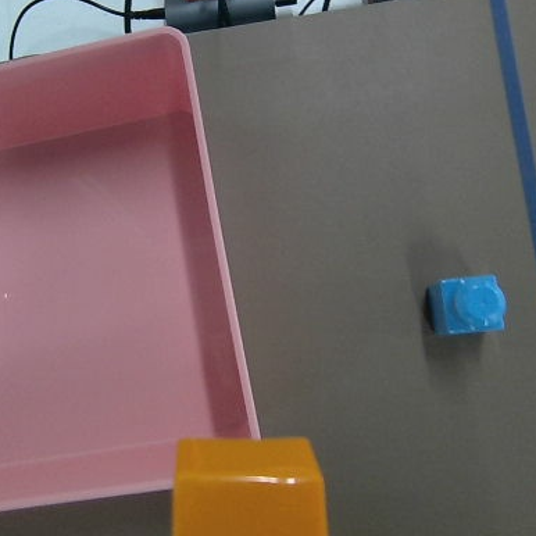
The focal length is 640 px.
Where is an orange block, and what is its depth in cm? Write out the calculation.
Location: (246, 501)
Edge pixels: (172, 503), (327, 503)
Apparent size = 327 − 172 = 155 px
Actual size ≈ 3.3 cm
Depth = focal length × actual size ÷ apparent size = 640 × 3.3 ÷ 155 = 13.6 cm
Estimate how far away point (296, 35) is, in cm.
45.2
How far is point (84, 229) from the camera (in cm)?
44.9
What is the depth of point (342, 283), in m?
0.418
